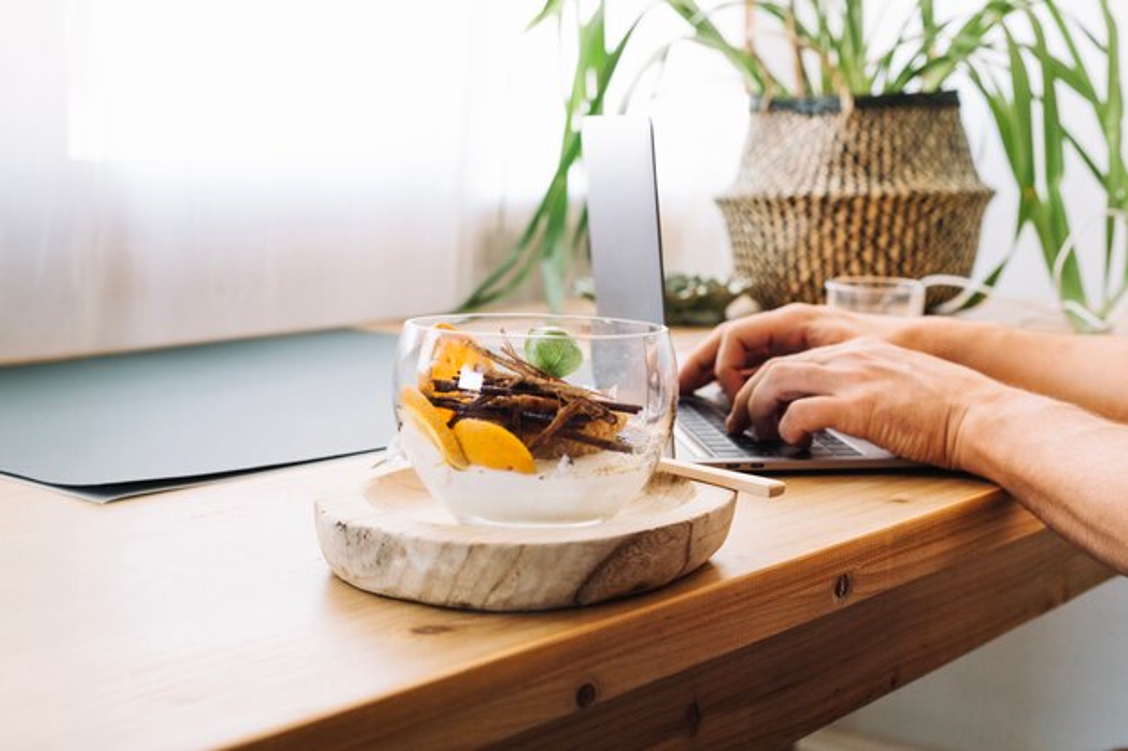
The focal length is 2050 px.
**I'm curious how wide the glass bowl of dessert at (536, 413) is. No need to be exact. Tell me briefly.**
It measures about 13 cm.

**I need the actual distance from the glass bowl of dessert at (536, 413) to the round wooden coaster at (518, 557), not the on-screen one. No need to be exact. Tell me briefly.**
The distance is about 8 cm.

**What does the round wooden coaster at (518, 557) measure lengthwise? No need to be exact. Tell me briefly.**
I'd say 18 cm.

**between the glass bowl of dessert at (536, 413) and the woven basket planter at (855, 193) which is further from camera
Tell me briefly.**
The woven basket planter, I'd say.

